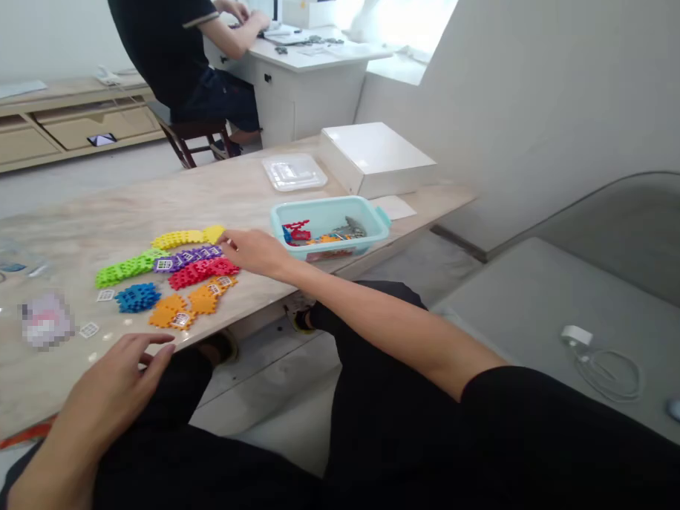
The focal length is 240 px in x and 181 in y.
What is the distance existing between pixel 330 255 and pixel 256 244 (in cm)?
22.7

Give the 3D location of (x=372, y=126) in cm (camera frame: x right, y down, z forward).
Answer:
(10.8, -58.2, 82.1)

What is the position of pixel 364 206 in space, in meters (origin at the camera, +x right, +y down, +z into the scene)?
(0.055, -0.156, 0.583)

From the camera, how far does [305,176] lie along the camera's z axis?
2.562ft

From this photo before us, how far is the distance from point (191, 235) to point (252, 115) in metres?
0.973

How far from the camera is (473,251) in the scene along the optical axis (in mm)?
1277

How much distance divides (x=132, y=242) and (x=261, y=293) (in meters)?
0.382

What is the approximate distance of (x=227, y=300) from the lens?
1.610 ft

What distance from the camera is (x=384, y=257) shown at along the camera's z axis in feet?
3.008

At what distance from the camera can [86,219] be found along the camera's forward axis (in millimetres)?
526

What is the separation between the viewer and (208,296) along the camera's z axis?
0.477 m

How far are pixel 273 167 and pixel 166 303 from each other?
659 millimetres

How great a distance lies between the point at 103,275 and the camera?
1.507 feet

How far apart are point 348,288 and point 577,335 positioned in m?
0.680

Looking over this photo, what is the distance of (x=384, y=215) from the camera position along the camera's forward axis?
0.556 metres

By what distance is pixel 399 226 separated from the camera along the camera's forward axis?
2.325 ft

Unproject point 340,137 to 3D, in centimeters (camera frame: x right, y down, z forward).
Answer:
(-0.2, -50.0, 75.7)

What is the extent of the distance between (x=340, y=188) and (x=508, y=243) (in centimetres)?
72.7
